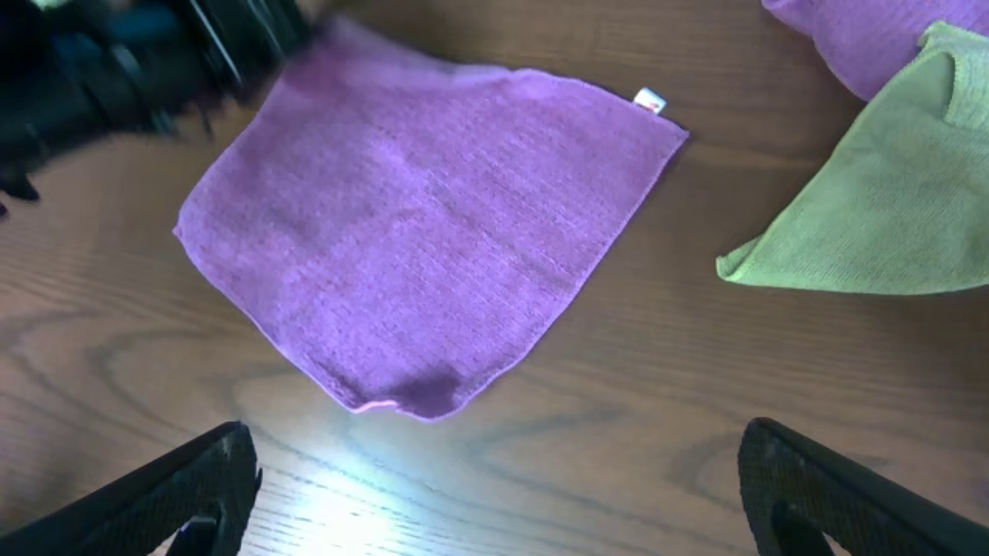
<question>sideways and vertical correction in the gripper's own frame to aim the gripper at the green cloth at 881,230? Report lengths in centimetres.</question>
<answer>It's 25.0 cm to the right and 3.5 cm down in the gripper's frame.</answer>
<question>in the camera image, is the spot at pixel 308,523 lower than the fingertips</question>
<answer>Yes.</answer>
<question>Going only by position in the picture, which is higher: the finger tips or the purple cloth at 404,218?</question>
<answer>The purple cloth at 404,218 is higher in the picture.</answer>
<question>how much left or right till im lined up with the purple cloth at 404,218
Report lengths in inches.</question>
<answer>Best guess: 2.6 in to the left.</answer>
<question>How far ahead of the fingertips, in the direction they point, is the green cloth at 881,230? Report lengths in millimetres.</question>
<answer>About 233 mm, forward only.</answer>
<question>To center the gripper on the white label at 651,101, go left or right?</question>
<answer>right</answer>
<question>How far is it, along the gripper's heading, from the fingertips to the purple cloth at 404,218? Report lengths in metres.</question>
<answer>About 0.292 m, forward only.</answer>
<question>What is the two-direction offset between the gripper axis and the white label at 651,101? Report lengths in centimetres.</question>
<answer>The alignment correction needed for the white label at 651,101 in the gripper's frame is 11.9 cm to the right and 3.5 cm up.</answer>
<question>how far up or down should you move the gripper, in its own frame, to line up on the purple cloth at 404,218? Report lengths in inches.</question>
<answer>Shift 1.9 in down.</answer>
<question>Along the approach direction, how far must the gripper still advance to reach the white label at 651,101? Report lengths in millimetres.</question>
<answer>Roughly 325 mm ahead of the tips.</answer>
